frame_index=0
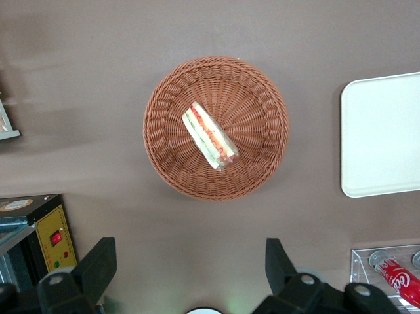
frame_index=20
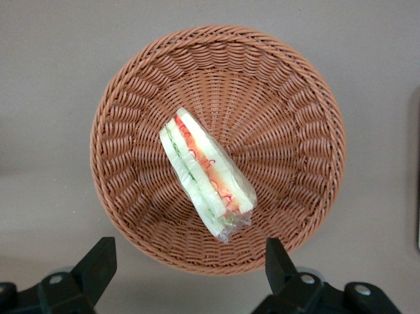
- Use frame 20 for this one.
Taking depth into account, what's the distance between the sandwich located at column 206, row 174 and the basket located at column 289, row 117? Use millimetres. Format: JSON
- {"value_mm": 143}
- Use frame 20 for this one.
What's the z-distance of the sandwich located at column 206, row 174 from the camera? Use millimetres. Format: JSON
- {"value_mm": 248}
